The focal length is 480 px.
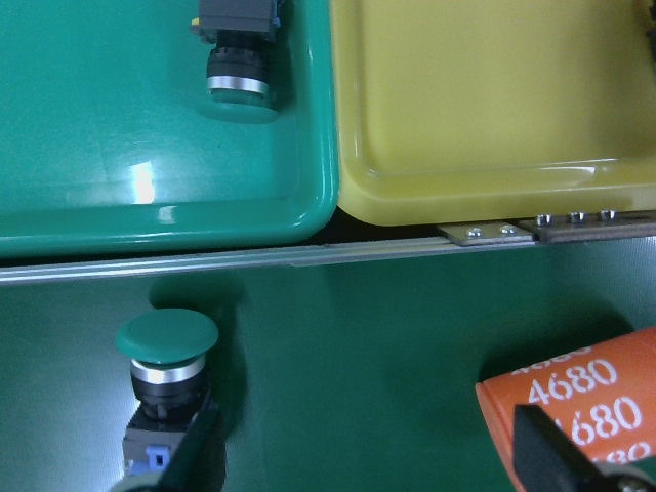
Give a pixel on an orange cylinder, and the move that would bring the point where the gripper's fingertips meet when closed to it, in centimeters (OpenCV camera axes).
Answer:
[573, 395], offset (10.4, 1.3, 6.5)

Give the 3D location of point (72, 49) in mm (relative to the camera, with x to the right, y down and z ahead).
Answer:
(-132, -101, 243)

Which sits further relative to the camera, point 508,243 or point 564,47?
point 564,47

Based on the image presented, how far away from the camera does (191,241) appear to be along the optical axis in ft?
0.78

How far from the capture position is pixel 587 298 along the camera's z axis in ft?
0.83

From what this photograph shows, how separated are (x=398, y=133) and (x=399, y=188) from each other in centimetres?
3.2

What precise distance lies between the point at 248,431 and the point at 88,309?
0.10m

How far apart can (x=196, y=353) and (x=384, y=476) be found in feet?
0.43

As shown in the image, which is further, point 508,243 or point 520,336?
point 520,336

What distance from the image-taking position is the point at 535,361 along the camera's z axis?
25.7 cm

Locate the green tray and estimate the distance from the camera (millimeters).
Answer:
(103, 219), 252 millimeters

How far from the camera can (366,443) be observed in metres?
0.26

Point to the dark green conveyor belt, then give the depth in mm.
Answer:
[349,338], 245 mm

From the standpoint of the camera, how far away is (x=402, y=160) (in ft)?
0.85

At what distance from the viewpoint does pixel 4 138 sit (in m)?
0.25

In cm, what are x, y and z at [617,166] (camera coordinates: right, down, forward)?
(15.4, -4.3, 25.5)

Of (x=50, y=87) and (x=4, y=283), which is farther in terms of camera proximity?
(x=50, y=87)

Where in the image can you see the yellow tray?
[492, 185]

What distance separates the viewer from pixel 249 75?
8.49 inches

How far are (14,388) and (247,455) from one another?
125 mm

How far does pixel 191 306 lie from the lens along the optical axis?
245mm
